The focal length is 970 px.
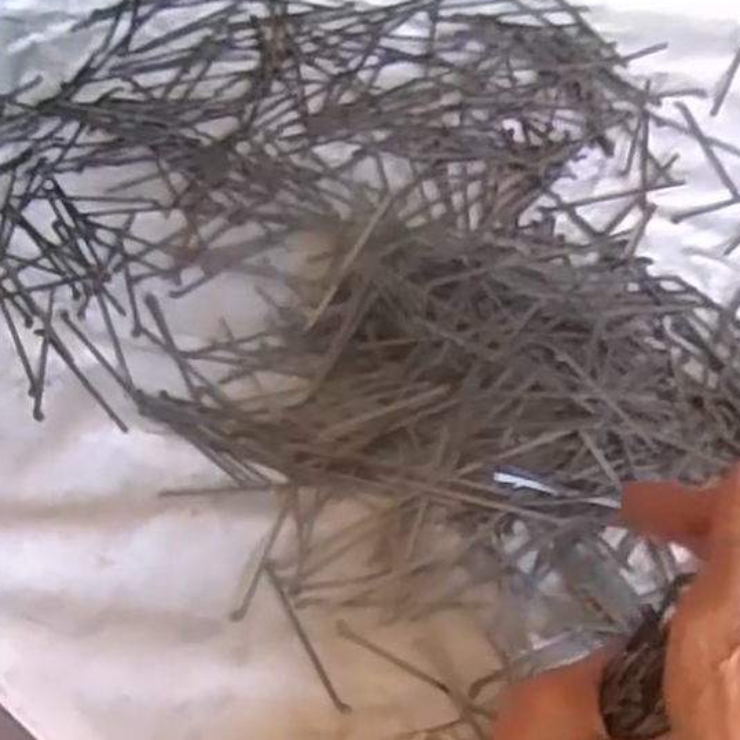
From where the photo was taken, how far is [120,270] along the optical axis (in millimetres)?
699

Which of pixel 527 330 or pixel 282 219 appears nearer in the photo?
pixel 527 330

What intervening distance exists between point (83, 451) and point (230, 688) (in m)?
0.187

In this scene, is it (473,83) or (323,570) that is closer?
(323,570)

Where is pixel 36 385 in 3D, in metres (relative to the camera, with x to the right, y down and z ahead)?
(-0.219, 0.010, 0.626)

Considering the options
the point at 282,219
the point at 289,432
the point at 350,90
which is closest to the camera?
the point at 289,432

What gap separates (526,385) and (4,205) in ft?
1.309

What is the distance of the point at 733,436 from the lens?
0.633 meters

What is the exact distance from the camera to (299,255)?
2.393 ft

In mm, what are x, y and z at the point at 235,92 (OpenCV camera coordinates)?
(-111, -218, 829)

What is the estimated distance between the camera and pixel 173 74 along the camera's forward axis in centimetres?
84.2

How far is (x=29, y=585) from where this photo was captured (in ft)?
1.733

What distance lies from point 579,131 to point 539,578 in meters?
0.399

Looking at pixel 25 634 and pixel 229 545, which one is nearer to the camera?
pixel 25 634

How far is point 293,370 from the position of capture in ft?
2.155

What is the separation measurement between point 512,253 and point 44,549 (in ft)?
1.230

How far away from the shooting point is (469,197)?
0.769m

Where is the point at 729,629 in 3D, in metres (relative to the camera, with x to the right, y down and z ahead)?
(0.117, 0.086, 0.327)

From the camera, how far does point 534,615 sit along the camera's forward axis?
1.801 feet

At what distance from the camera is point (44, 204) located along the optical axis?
0.733 m

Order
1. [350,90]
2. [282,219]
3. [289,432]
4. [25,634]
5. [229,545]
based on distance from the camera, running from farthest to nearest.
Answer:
1. [350,90]
2. [282,219]
3. [289,432]
4. [229,545]
5. [25,634]

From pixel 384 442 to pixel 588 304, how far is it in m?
0.180

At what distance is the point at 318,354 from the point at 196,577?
18.8 centimetres
